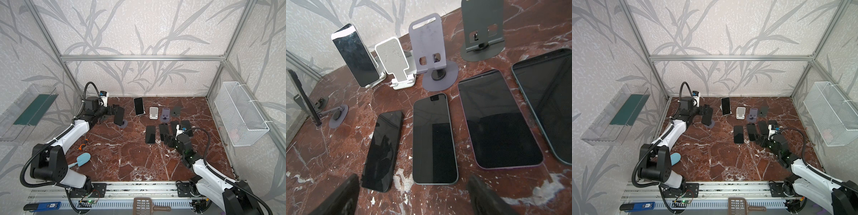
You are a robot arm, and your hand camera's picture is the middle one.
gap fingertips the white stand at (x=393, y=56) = 249 millimeters
